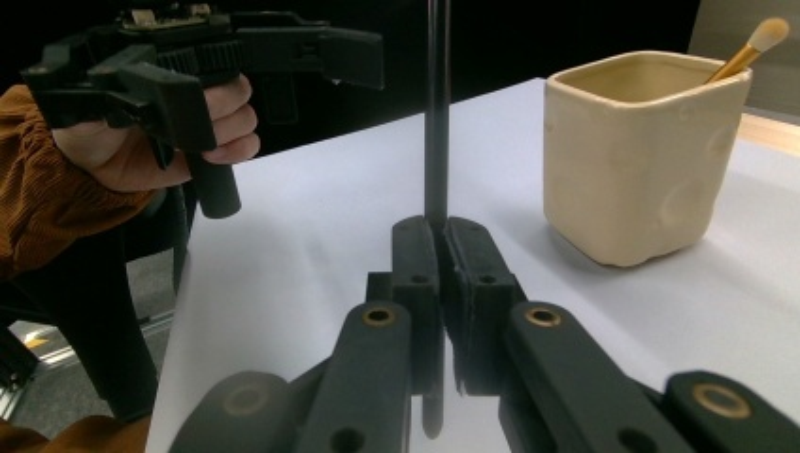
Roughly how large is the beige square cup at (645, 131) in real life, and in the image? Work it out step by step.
Real size ≈ 13.5 cm
Opposite edges: (638, 262), (650, 51)
Size in pixels = √((650 − 638)² + (262 − 51)²) = 211 px
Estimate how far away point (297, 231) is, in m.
0.372
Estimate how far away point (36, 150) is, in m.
0.248
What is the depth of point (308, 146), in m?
0.550
